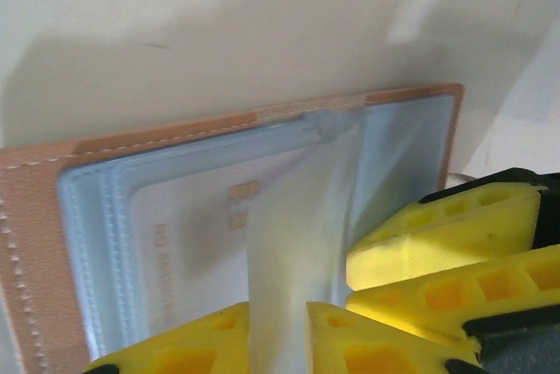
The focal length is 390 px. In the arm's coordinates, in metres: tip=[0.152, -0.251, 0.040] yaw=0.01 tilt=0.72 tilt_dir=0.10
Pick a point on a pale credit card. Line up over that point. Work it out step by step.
Pale credit card: pixel (195, 236)
Where the gripper would land: (239, 287)
Gap right in the image: about -0.011 m
Gap up in the image: about 0.020 m
Image right, in the arm's axes = (cos(yaw), sin(yaw)) = (cos(0.01), sin(0.01)) = (1.000, 0.010)
Image up, in the arm's axes = (-sin(yaw), cos(yaw)) = (-0.010, 1.000)
Move = gap right * image right + gap up * image up = -0.011 * (1.000, 0.010) + 0.020 * (-0.010, 1.000) = (-0.011, 0.020) m
New position = tip + move = (0.152, -0.251) + (-0.011, 0.020) = (0.141, -0.231) m
Distance to move = sqrt((-0.011)^2 + 0.020^2) = 0.023 m
Lined up to begin with (within 0.02 m)? 0.023 >= 0.02, so no
